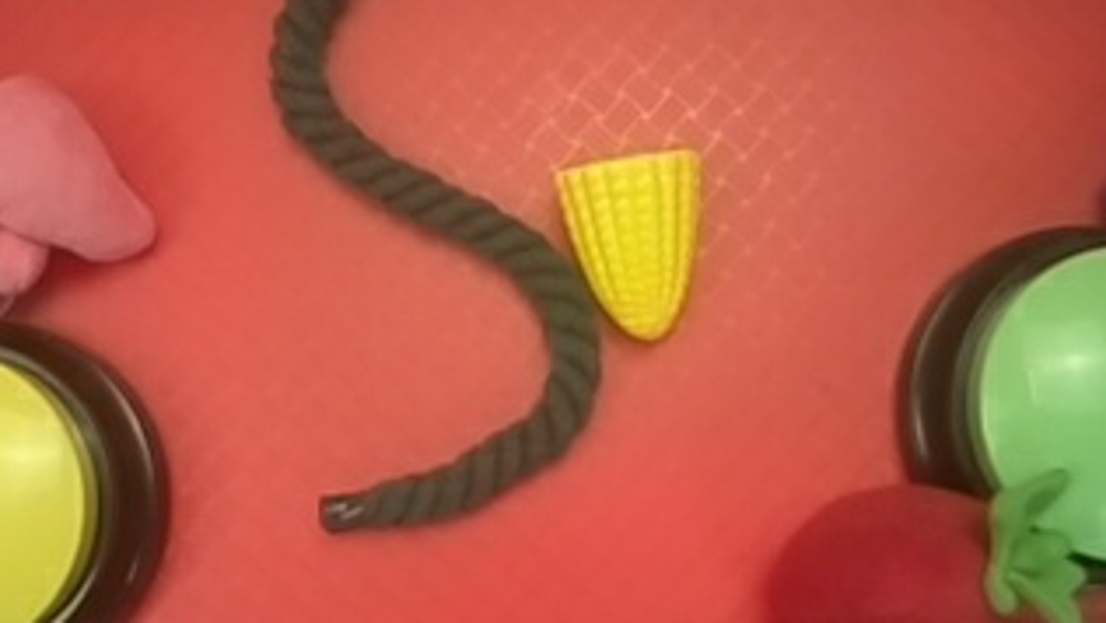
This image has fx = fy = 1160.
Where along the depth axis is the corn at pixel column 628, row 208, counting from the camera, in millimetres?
Around 264 millimetres.
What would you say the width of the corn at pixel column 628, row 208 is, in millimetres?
Around 28 millimetres.
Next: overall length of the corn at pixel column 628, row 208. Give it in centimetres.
Around 4.0 centimetres.
